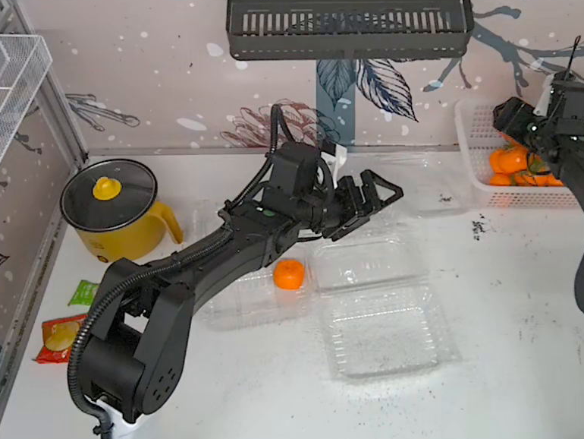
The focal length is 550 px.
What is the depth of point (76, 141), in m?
1.234
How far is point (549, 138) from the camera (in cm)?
88.7
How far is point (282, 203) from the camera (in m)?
0.746
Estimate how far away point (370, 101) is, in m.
1.192
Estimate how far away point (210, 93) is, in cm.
116.9
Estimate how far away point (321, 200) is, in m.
0.778
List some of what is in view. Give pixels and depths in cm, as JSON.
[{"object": "black hanging wire basket", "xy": [418, 16], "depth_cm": 95.6}, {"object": "yellow pot with black lid", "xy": [113, 206], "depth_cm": 108.3}, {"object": "white wire mesh shelf", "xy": [10, 66], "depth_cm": 94.4}]
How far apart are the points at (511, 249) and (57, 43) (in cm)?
96.8
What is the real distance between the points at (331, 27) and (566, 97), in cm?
45.2
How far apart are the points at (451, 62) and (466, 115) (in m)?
0.119
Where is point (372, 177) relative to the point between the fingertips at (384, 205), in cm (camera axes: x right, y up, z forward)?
-2.8, 4.3, -8.1
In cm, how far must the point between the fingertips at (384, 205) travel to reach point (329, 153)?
12.4
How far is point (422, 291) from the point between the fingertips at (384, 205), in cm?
17.0
